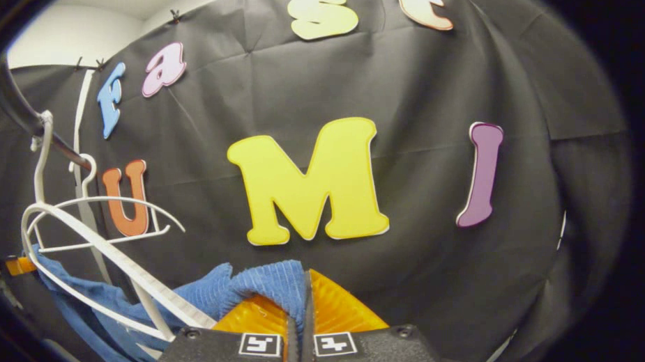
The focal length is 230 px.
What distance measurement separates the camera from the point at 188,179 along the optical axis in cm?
54.9

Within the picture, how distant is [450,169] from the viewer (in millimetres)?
468

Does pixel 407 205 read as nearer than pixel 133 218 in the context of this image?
Yes

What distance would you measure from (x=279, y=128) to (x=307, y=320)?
50.1 centimetres

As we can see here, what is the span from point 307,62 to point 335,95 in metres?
0.134

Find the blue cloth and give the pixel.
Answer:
[261, 284]

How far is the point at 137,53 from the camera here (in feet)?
1.730

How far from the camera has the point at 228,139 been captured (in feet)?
1.753

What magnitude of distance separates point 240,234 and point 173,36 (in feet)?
2.832

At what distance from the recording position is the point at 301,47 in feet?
1.658

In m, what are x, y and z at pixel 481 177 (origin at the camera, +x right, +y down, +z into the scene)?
(0.397, -0.011, 0.451)

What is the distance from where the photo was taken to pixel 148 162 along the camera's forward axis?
55.8cm

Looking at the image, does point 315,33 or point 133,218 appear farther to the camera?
point 133,218

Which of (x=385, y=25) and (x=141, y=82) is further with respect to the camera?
(x=141, y=82)

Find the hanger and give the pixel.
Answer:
(115, 256)

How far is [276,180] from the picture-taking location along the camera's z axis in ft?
1.722

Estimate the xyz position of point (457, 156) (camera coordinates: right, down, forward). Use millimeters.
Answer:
(326, -68, 461)

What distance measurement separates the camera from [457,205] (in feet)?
1.561

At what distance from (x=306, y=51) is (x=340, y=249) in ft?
1.943
